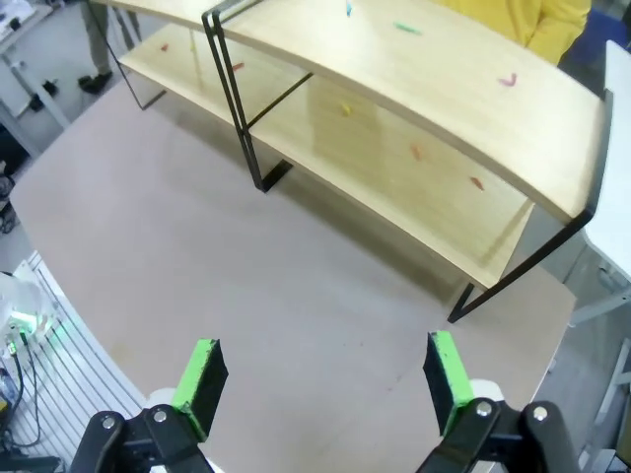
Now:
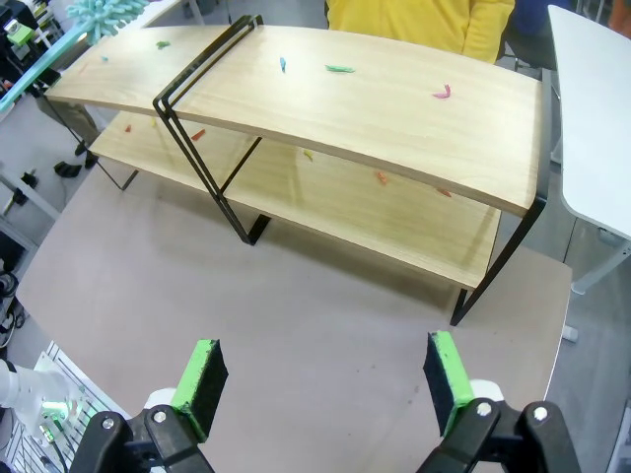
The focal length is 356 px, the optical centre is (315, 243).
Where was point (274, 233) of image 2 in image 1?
[289, 185]
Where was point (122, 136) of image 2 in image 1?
[156, 54]
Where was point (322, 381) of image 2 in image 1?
[305, 348]
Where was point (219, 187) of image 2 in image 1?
[246, 122]
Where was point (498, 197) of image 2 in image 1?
[546, 197]
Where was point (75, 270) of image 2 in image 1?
[75, 181]
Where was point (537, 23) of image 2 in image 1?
[591, 54]
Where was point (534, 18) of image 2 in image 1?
[589, 49]
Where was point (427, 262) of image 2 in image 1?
[446, 249]
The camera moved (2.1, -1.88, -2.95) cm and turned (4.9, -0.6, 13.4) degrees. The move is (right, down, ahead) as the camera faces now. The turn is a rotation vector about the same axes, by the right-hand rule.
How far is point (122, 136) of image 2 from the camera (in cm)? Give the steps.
Same point in image 1: (156, 54)
Lens distortion: too large to triangulate
Estimated depth: about 66.3 cm
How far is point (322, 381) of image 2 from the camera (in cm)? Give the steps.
Same point in image 1: (305, 348)
Lens distortion: too large to triangulate
Estimated depth: about 54.0 cm
